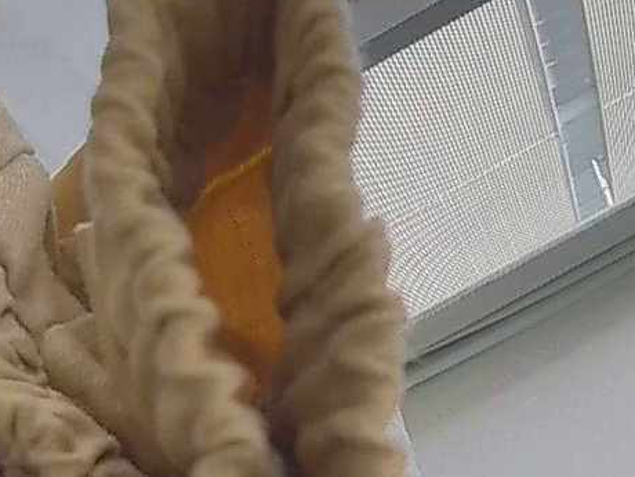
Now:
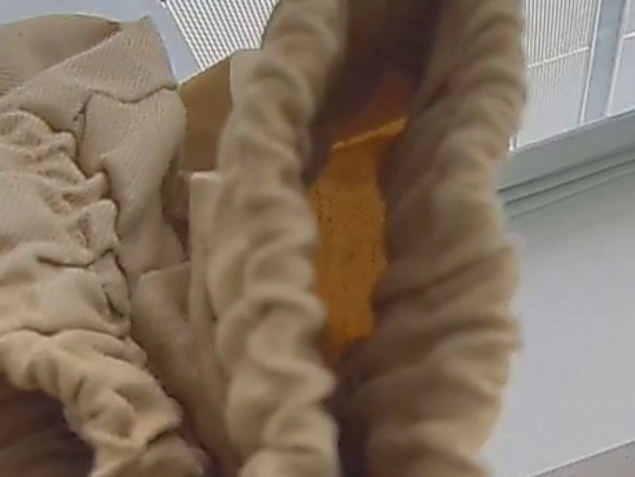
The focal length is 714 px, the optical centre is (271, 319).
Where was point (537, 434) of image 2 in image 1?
out of view
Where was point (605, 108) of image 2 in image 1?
out of view
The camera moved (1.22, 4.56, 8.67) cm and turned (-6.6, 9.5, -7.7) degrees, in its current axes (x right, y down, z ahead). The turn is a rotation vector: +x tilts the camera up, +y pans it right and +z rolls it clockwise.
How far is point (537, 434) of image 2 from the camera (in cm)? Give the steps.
Match in image 1: out of view, so can't triangulate
Estimated depth: about 187.0 cm
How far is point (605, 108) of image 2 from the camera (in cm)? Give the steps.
Match in image 1: out of view, so can't triangulate
Estimated depth: about 202.7 cm
